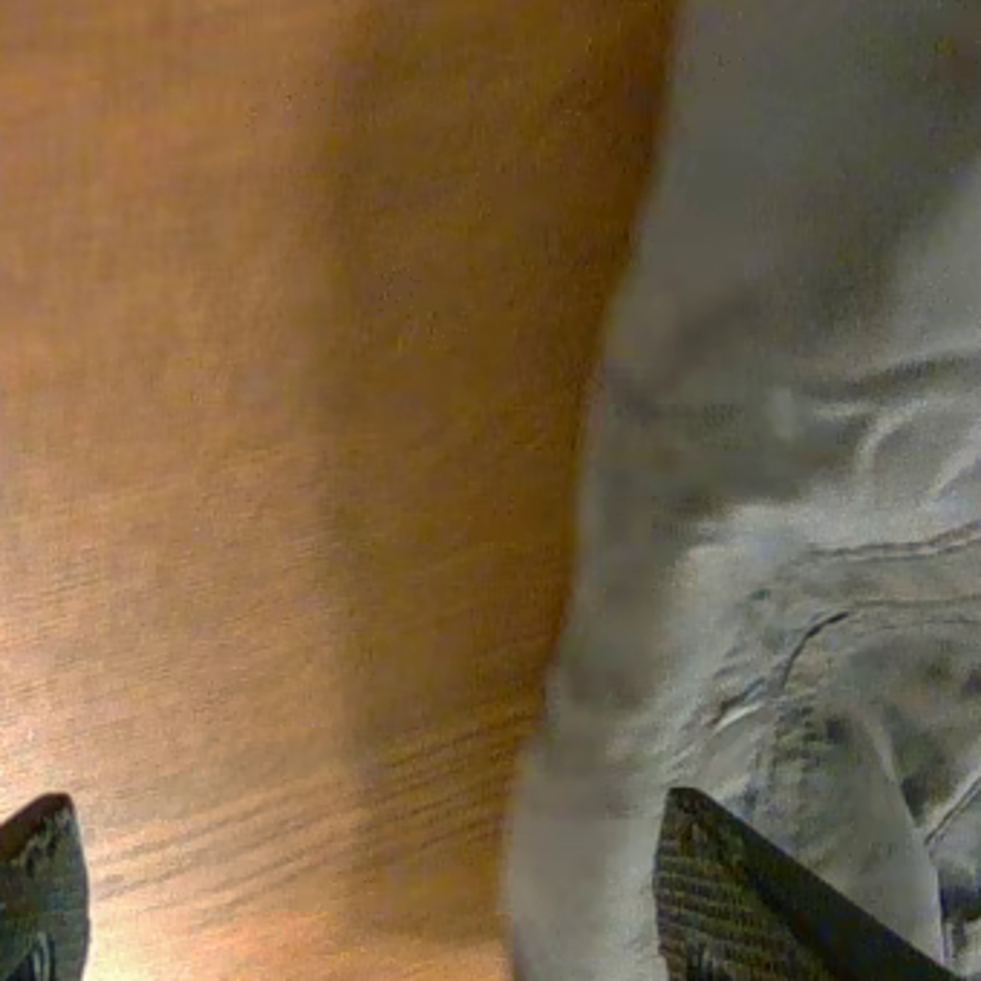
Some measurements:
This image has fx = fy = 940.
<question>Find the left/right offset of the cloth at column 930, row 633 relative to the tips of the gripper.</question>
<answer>137 millimetres to the right</answer>
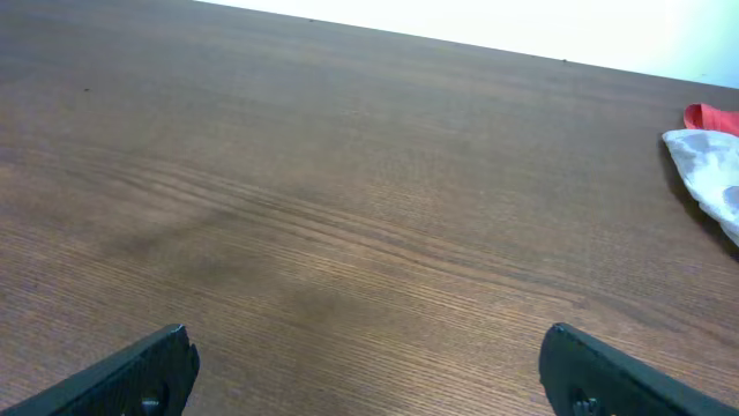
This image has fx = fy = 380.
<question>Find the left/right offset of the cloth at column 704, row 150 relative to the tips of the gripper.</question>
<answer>311 millimetres to the right</answer>
